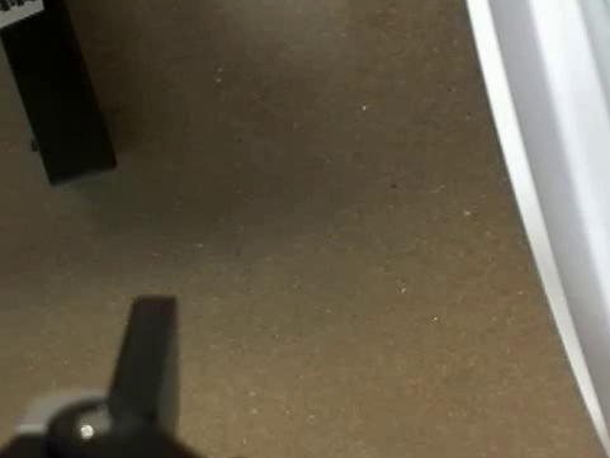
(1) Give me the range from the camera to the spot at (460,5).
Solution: Approximately 90.0 centimeters
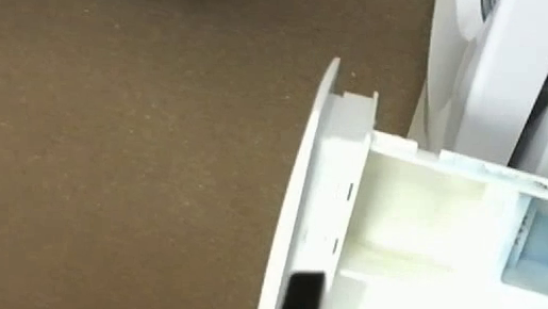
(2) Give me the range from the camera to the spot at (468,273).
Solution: Approximately 34.2 centimeters
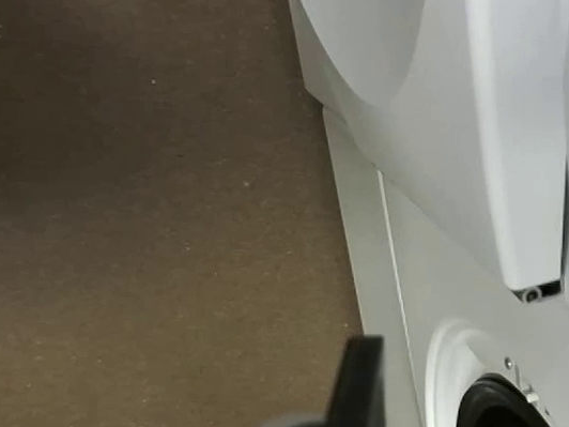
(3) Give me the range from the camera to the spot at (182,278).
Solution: Approximately 95.7 centimeters
